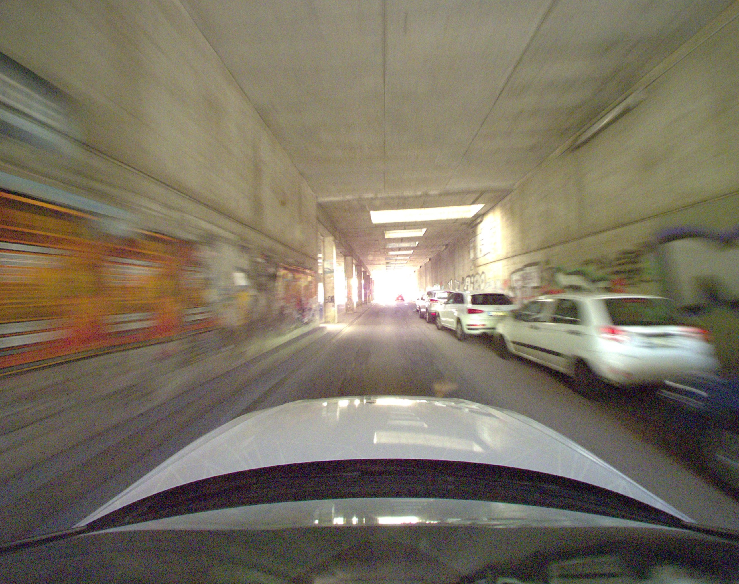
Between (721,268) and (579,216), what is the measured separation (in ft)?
10.4

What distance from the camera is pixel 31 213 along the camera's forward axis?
1892 mm

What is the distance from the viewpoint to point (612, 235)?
577cm

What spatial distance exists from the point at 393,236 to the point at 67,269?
1604cm

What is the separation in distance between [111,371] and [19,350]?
68 centimetres

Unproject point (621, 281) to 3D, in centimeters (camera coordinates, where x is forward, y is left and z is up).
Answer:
(558, -499, 18)

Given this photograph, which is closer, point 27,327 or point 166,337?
point 27,327

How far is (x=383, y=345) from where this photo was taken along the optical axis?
316 inches

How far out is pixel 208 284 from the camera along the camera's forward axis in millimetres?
3796

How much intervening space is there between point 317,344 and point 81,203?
618 centimetres

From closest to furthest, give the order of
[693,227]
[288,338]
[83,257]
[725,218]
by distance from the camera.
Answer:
[83,257], [725,218], [693,227], [288,338]

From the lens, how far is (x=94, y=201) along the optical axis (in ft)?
7.58

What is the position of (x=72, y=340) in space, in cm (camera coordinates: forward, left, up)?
(213, 232, -38)

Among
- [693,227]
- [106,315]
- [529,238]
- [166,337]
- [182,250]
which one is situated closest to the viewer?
[106,315]

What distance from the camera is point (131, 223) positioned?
8.67ft

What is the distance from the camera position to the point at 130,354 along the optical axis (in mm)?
2618

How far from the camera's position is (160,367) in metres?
2.94

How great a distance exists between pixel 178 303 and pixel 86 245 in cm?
114

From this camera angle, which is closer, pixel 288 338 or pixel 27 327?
pixel 27 327

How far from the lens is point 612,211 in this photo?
5.74m

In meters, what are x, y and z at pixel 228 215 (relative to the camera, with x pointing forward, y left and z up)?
(4.32, 2.29, 1.16)

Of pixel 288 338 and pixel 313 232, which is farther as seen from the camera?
pixel 313 232

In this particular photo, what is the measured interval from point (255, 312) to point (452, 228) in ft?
42.3
